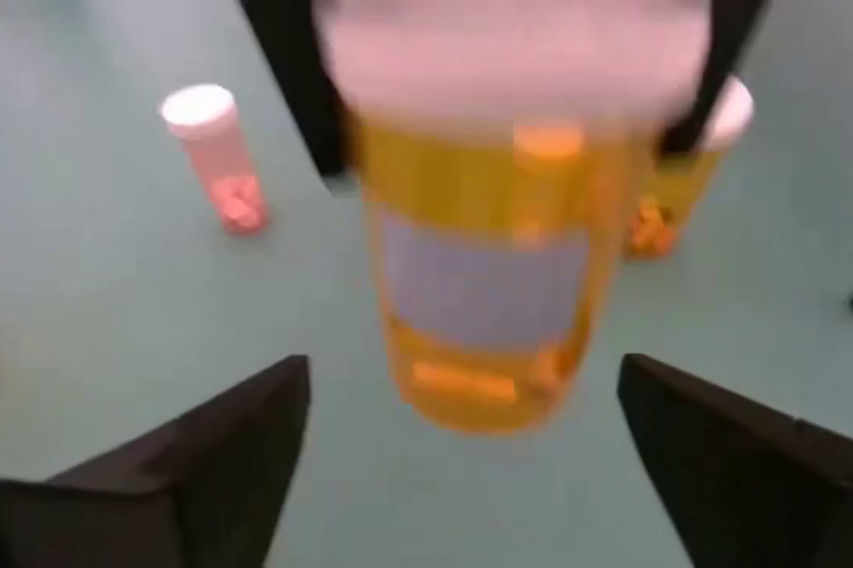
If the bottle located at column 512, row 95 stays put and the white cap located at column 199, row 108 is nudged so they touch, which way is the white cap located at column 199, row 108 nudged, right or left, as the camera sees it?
Right.
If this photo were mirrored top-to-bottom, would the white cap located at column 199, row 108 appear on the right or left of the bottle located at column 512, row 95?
Left.
